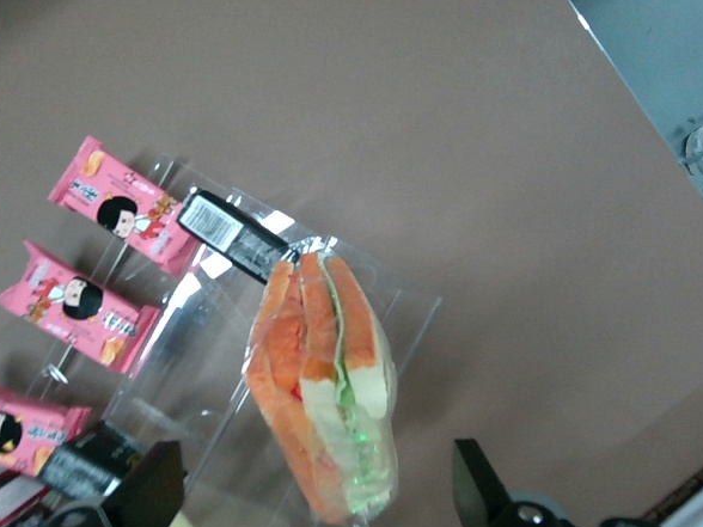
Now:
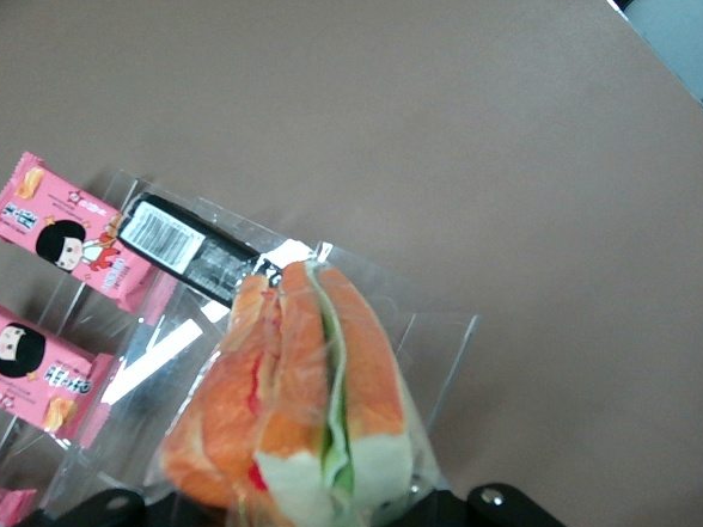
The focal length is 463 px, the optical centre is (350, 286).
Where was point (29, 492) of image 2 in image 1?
[86, 409]
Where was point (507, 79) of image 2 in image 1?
[495, 95]
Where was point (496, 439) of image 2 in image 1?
[457, 395]
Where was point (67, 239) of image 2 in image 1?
[122, 212]
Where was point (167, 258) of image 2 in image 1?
[214, 240]
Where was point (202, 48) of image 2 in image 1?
[234, 47]
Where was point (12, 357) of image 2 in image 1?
[76, 304]
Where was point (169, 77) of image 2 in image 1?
[204, 71]
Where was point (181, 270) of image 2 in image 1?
[224, 249]
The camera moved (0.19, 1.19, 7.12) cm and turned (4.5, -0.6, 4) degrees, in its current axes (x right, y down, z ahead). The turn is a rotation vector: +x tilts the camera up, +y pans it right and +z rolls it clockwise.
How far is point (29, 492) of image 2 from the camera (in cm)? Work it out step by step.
In image 1: (86, 409)
Lens distortion: small
Corrected for the turn = (86, 409) rotated by (-4.5, 0.6, -4) degrees = (96, 467)
Disparity in x = 96 - 29 = 67 px
Pixels from centre = 96 - 350 = -254 px
Depth = (focal length × move right - pixels from centre × move ahead) / disparity = (463 × 0.19 - (-254) × 7.12) / 67 = (87.97 - (-1808.48)) / 67 = 1896.45 / 67 = 28.3 cm
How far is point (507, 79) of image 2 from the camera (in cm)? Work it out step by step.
In image 1: (495, 95)
Lens distortion: small
Corrected for the turn = (495, 95) rotated by (-4.5, 0.6, -4) degrees = (484, 126)
Disparity in y = 126 - 79 = 47 px
Pixels from centre = 126 - 286 = -160 px
Depth = (focal length × move down - pixels from centre × move ahead) / disparity = (463 × 1.19 - (-160) × 7.12) / 47 = (550.97 - (-1139.2)) / 47 = 1690.17 / 47 = 36.0 cm
